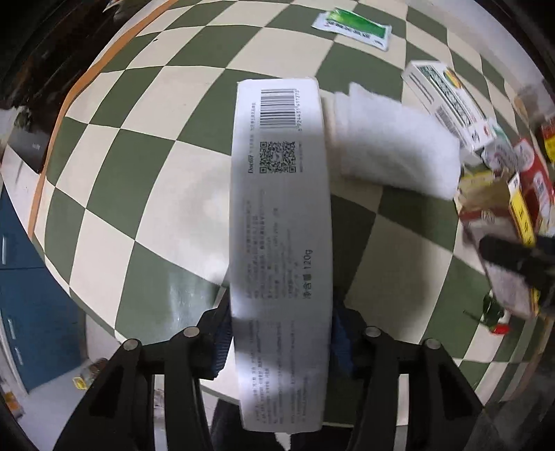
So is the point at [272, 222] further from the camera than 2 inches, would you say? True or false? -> True
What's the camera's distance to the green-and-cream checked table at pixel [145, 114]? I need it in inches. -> Approximately 7.0 inches
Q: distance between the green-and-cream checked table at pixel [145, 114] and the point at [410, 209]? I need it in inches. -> Approximately 11.3 inches
